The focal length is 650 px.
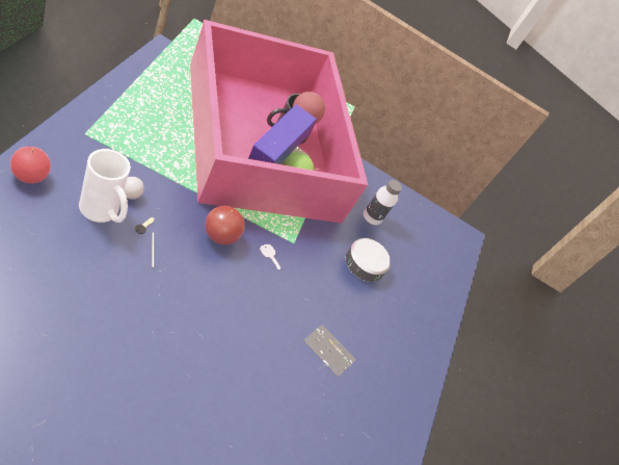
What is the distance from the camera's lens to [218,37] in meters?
1.39

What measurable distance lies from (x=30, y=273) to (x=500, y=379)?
1.80 m

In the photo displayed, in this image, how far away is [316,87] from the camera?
1.51 m

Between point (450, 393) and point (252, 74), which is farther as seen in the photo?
point (450, 393)

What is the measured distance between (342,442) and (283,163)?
0.53m

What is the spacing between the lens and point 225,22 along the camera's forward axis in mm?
1788

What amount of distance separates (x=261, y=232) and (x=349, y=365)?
301 mm

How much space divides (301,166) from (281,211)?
0.10m

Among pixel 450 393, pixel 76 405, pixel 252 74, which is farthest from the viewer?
pixel 450 393

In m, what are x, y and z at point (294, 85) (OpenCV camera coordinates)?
(-0.035, -0.342, 1.526)

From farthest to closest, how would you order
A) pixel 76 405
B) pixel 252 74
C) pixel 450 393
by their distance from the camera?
pixel 450 393 > pixel 252 74 > pixel 76 405

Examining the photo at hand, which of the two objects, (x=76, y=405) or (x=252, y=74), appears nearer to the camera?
(x=76, y=405)

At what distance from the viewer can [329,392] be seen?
1.08 metres

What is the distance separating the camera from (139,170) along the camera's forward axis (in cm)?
121.1

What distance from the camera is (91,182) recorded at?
3.416ft

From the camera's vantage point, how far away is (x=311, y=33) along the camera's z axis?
5.625 feet

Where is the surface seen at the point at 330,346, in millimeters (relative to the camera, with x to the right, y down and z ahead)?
(37, 199, 1133)

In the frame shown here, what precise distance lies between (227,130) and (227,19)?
557 mm

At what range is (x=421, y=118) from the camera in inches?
68.86

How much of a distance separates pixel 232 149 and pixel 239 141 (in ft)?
0.10

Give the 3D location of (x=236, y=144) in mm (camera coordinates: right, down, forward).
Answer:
(-151, -182, 1348)

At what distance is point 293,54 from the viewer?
1454 mm
